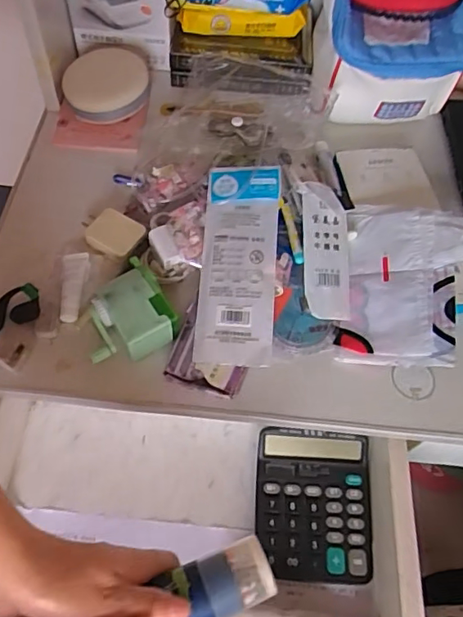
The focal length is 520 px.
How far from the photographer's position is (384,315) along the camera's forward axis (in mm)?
519

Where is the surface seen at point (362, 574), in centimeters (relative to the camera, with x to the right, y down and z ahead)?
(12.8, 25.9, 54.2)

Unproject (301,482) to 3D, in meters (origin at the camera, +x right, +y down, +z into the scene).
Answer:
(0.073, 0.182, 0.570)

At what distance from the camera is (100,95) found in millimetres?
607

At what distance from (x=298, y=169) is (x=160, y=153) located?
0.514 ft

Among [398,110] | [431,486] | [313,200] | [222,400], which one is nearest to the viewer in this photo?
[222,400]

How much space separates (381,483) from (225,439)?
171 millimetres

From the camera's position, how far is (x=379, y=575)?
540 mm

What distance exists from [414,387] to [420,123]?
0.365 m

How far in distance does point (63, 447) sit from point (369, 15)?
0.602 metres

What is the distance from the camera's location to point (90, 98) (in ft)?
1.995

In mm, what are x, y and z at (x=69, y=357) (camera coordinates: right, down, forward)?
(-157, 47, 505)

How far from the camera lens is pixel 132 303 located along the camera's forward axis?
1.595 feet

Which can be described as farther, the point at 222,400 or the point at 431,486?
the point at 431,486

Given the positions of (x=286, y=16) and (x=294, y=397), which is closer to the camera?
(x=294, y=397)

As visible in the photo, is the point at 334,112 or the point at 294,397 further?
the point at 334,112

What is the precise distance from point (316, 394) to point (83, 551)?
24.5 cm

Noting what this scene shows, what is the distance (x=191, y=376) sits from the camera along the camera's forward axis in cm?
49.1

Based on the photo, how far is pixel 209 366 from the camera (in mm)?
489

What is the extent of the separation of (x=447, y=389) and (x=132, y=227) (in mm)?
354

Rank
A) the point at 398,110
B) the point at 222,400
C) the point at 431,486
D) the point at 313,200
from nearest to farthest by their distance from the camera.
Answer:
the point at 222,400 → the point at 313,200 → the point at 398,110 → the point at 431,486

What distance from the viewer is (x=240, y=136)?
0.647m

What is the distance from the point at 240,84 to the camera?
67.0cm
